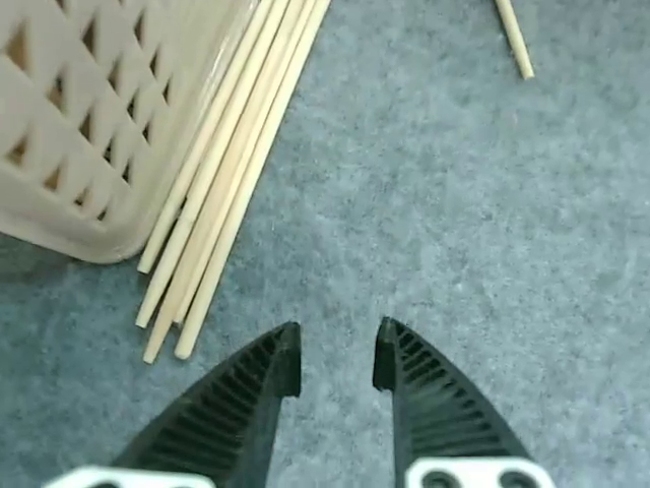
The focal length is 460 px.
What distance separates the surface at (398, 370) from the camera, in centimeters? Reply in plain English. That's 10.6cm.
Taking depth into account, what's the distance between the surface at (398, 370) and the lone chopstick seen at (513, 35), in centimeters? Reply in plain English. Around 17.6cm, point to point.
So how far away from us is the surface at (564, 40) in this picture, in centimeters? Reply in plain English. Estimated at 21.5cm.
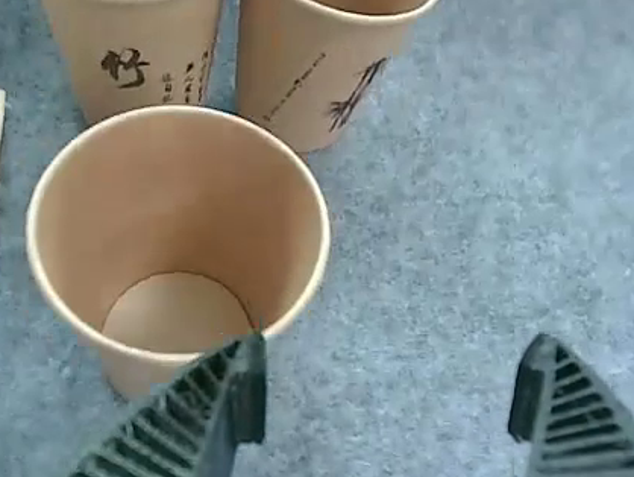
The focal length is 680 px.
What distance separates the worktop seen at (599, 152) from the camera, in centimeters? Reply in plain English. That's 33.3cm.
Taking depth into account, what's the distance between the worktop seen at (599, 152) and the surface at (451, 427), in centimeters? Reply in plain English. Around 16.0cm, point to point.
So how far away from us is the surface at (577, 29) in this picture, in centimeters? Reply in plain English. Estimated at 37.1cm.
